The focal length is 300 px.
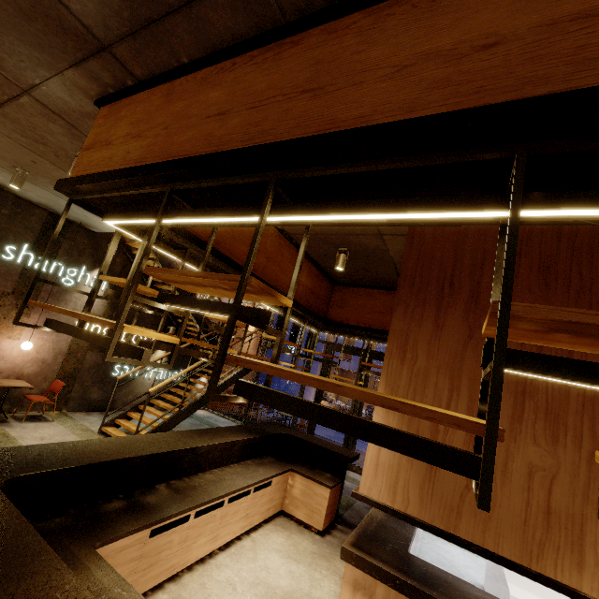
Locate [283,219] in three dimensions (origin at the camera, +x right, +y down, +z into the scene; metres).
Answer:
(-0.10, -0.50, 1.85)

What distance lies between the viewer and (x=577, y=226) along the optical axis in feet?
8.63

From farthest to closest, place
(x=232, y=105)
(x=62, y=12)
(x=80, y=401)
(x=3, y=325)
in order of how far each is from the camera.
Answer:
(x=80, y=401), (x=3, y=325), (x=62, y=12), (x=232, y=105)

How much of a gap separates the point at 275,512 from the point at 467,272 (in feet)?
16.3

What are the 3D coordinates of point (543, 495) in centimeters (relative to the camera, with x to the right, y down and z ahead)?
(181, 146, 223)

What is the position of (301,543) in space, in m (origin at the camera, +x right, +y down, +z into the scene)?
(0.04, 3.81, 4.68)

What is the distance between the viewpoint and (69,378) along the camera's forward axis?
305 inches

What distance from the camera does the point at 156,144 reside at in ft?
7.25

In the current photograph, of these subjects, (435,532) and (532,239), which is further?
(532,239)

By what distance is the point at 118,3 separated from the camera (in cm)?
197

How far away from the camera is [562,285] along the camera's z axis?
2.55m

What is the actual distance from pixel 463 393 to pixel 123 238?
8.86 metres

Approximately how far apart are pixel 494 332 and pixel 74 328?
115 inches

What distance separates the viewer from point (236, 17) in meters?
1.88

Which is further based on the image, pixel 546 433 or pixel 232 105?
pixel 546 433

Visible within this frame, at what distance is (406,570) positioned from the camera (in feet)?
8.34

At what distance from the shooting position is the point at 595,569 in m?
2.01

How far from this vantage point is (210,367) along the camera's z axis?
9.66 meters

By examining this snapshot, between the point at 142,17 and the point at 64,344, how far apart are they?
7966mm

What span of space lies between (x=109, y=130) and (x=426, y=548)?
7798 millimetres

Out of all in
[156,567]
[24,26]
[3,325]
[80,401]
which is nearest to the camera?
[24,26]

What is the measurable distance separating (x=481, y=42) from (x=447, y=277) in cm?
207

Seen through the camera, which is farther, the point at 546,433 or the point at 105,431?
the point at 105,431
